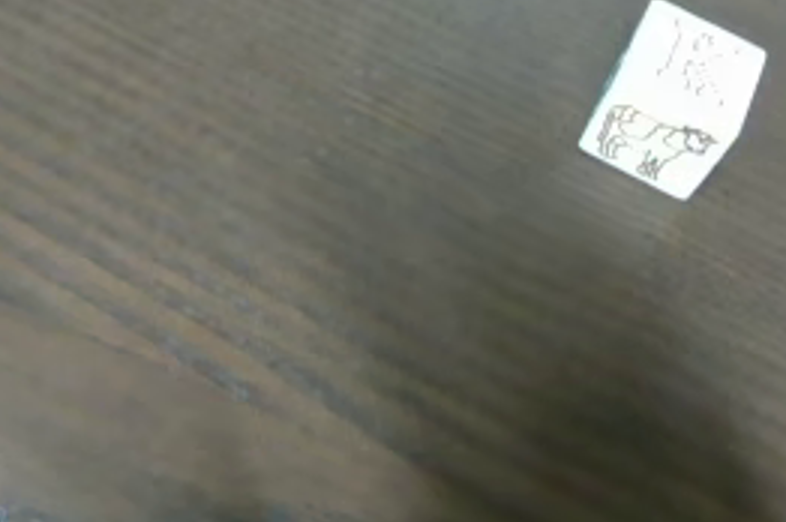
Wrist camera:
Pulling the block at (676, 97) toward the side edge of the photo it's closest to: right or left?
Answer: right
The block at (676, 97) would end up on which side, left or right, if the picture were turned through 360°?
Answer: right
